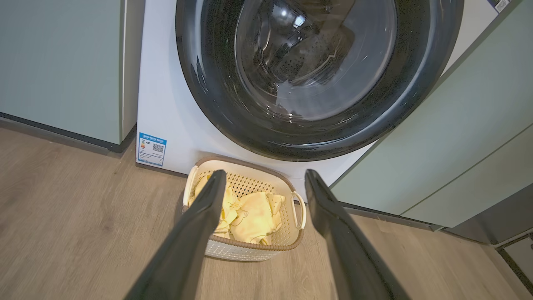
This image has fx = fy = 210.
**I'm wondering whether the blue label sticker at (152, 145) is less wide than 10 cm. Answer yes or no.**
Yes

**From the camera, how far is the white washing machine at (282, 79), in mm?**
The depth is 450 mm.

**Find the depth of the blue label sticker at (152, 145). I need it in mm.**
Roughly 550 mm from the viewpoint.

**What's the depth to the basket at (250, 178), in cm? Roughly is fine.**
It's about 63 cm away.

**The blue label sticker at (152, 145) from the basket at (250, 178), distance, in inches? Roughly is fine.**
Straight line: 11 in.

